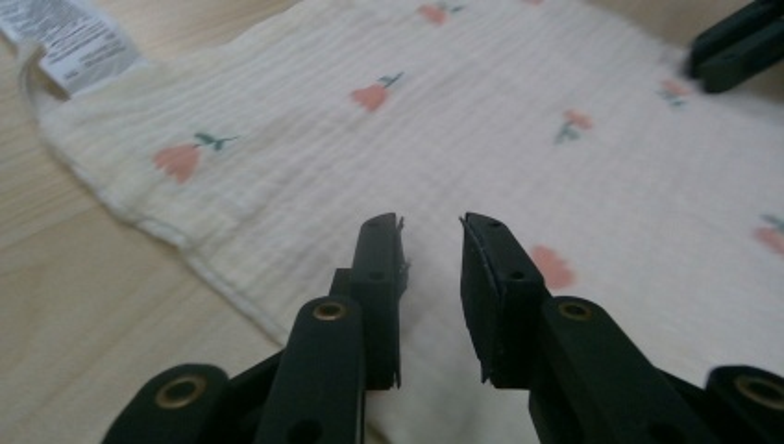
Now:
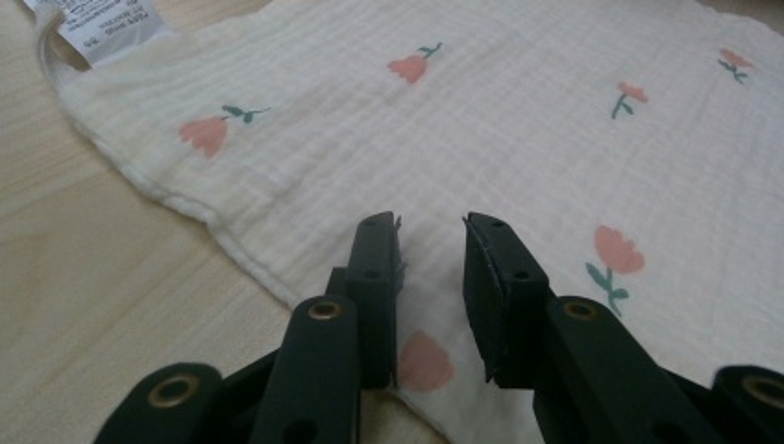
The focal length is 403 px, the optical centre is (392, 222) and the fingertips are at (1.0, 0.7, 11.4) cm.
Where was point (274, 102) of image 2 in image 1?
[244, 130]
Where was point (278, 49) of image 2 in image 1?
[248, 78]
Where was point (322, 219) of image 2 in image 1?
[284, 240]
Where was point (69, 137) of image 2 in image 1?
[60, 170]
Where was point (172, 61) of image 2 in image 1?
[148, 91]
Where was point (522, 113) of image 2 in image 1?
[474, 139]
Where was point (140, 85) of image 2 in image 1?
[117, 114]
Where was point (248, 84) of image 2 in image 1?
[220, 112]
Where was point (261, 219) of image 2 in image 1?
[228, 241]
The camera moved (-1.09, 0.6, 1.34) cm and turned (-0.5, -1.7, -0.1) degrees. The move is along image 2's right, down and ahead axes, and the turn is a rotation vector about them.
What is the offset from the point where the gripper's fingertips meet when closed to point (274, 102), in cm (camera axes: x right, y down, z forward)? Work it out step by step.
Match in image 1: (244, 130)
Lens distortion: small
Corrected for the turn = (244, 130) rotated by (0.5, 1.7, 0.1) degrees = (257, 127)
Parallax in y = 127 - 102 = 25 px
Pixels from centre = 127 - 222 = -95 px
Depth = (focal length · move down - pixels from centre · move ahead) / parallax = (403 · 0.6 - (-95) · 1.34) / 25 = (241.8 - (-127.3)) / 25 = 369.1 / 25 = 14.8 cm
Right of the camera = (x - centre x) · depth / focal length = (274 - 392) · 14.8 / 403 = -4.3 cm
Down from the camera = (y - centre y) · depth / focal length = (102 - 222) · 14.8 / 403 = -4.4 cm
Offset = (right, down, depth) - fingertips = (-4.3, -4.4, 14.8) - (1.0, 0.7, 11.4) = (-5.3, -5.1, 3.4) cm
If I closed now, would that point be between the fingertips? no
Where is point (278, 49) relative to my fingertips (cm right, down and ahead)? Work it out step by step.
Match in image 1: (248, 78)
Lens distortion: small
Corrected for the turn = (248, 78) rotated by (0.5, 1.7, 0.1) degrees = (261, 75)
Parallax in y = 75 - 49 = 26 px
Pixels from centre = 75 - 222 = -147 px
Depth = (focal length · move down - pixels from centre · move ahead) / parallax = (403 · 0.6 - (-147) · 1.34) / 26 = (241.8 - (-196.98)) / 26 = 438.78 / 26 = 16.9 cm
Right of the camera = (x - centre x) · depth / focal length = (278 - 392) · 16.9 / 403 = -4.8 cm
Down from the camera = (y - centre y) · depth / focal length = (49 - 222) · 16.9 / 403 = -7.3 cm
Offset = (right, down, depth) - fingertips = (-4.8, -7.3, 16.9) - (1.0, 0.7, 11.4) = (-5.8, -8.0, 5.5) cm
If I closed now, would that point be between the fingertips? no
